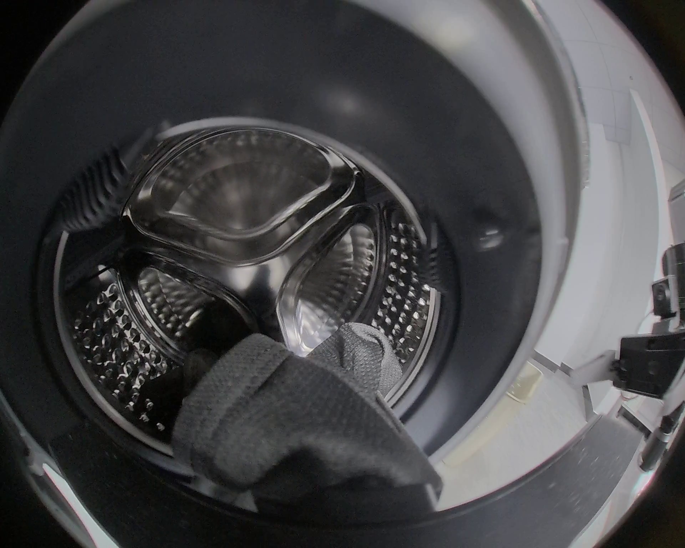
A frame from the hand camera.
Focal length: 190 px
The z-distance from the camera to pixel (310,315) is 38.1 cm.
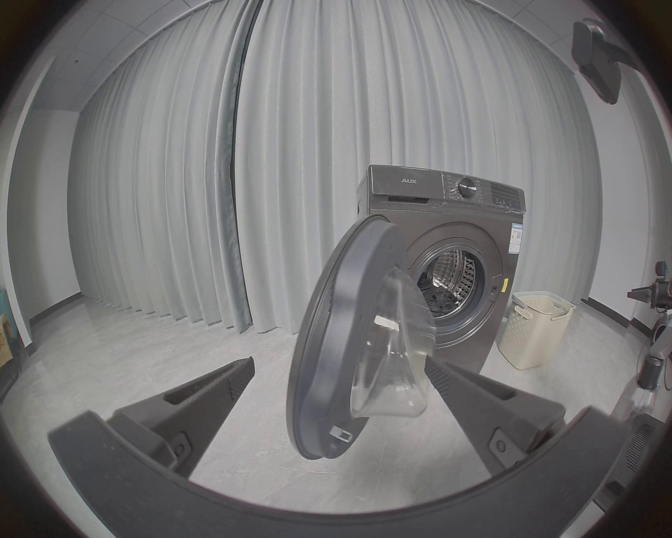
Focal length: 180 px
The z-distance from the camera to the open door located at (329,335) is 16.8 cm.
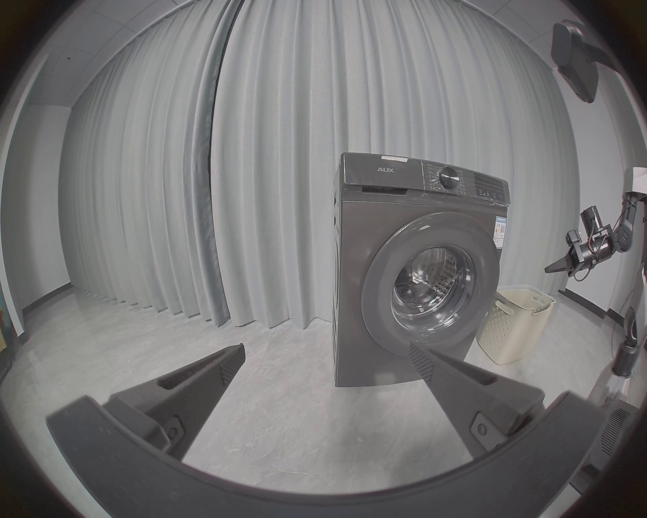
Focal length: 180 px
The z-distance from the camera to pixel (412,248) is 42.8 cm.
